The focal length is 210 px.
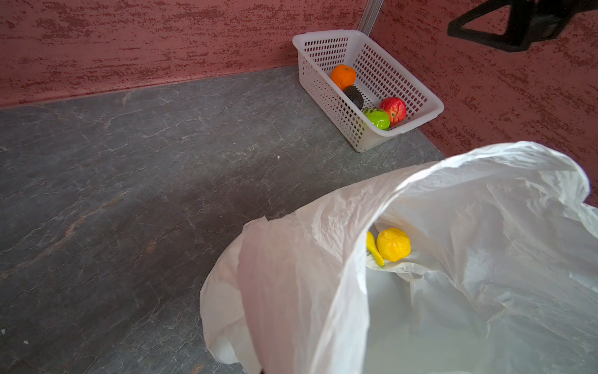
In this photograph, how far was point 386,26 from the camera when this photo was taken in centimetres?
68.0

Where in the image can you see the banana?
(375, 251)

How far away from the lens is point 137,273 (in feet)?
0.981

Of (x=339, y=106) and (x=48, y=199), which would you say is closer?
(x=48, y=199)

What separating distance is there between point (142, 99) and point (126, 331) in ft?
1.360

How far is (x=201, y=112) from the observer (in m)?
0.478

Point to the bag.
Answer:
(307, 259)

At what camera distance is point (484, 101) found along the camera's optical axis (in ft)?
1.782

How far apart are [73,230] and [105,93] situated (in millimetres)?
291

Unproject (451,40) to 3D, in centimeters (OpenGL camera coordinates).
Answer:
(41.3, 36.0, -55.8)

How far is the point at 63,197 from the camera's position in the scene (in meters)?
0.327

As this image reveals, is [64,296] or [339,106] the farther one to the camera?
[339,106]

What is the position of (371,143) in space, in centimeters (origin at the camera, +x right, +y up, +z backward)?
(16.5, 8.7, -46.6)

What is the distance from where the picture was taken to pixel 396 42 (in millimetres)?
672

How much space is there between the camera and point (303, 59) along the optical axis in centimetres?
52.6

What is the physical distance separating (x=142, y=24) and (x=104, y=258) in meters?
0.415

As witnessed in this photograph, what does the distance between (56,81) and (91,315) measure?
43.1 cm

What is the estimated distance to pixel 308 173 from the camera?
0.458 meters

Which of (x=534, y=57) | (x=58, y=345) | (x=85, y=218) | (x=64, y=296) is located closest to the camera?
(x=58, y=345)
